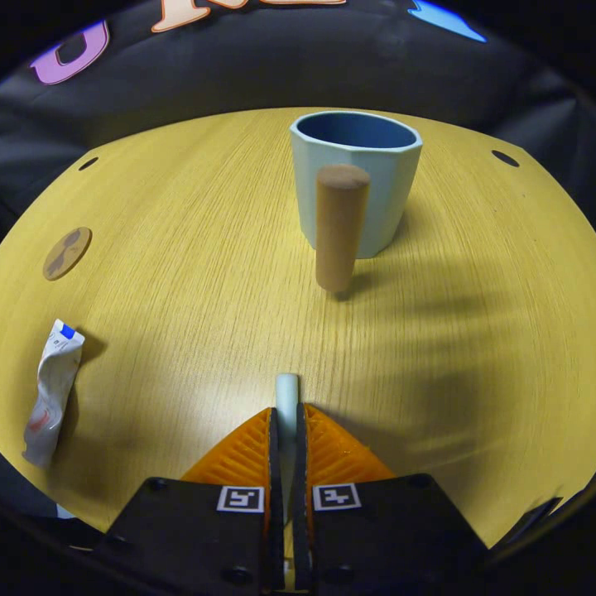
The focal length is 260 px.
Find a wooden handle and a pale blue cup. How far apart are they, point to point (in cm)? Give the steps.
Wooden handle: at (342, 180), depth ≈ 9.3 cm
Pale blue cup: at (361, 139), depth ≈ 15.1 cm
Difference across the image ≈ 8.6 cm
Depth difference = 15.1 - 9.3 = 5.8 cm
Total distance = √(difference across the image² + depth difference²) = √(8.6² + 5.8²) = 10.4 cm
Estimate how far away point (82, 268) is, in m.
0.226
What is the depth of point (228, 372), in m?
0.164
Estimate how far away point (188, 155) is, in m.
0.312
